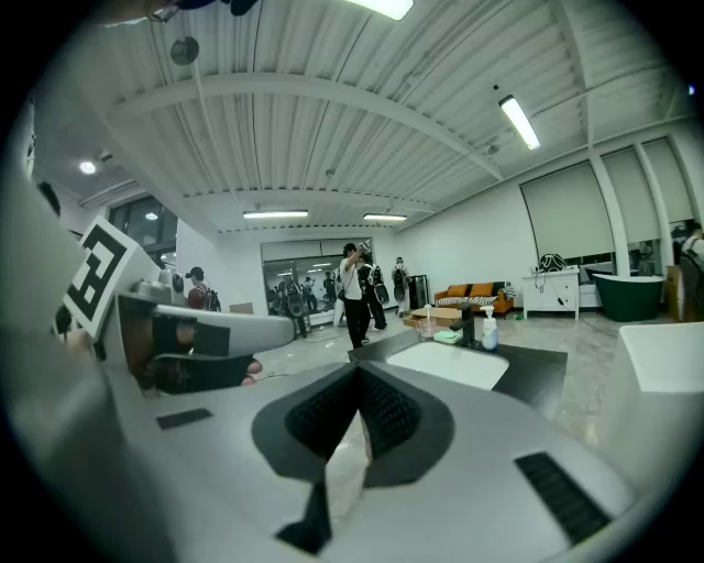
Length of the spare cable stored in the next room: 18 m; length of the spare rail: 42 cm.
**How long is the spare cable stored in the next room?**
The spare cable is 18 m long.

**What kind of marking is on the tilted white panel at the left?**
A blocky black-and-white square marker

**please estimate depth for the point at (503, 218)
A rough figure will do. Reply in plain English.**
The camera depth at the point at (503, 218) is 2.7 m.

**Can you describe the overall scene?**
A fisheye camera looks out over a grey gripper into a bright room with a ribbed white ceiling and strip lights. A table with a white surface and a pump bottle is just ahead, and several people stand further back. An orange sofa, a white cabinet and a dark green tub are along the right side.

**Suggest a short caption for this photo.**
Gripper's fisheye view of a busy white room

